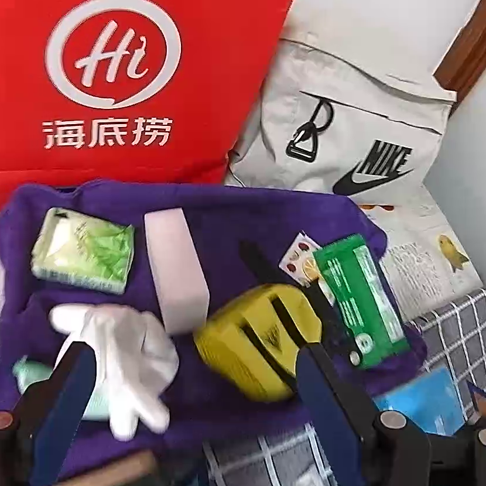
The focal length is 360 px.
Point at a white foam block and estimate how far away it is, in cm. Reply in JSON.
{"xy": [180, 283], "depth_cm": 23.5}
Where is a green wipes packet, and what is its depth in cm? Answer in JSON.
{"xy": [79, 249], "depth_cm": 26.1}
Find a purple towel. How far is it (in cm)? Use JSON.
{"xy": [206, 407], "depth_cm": 24.3}
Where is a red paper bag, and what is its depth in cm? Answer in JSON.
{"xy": [112, 16], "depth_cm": 17.2}
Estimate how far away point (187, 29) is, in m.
0.19
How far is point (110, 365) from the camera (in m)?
0.20
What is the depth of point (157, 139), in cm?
26.8
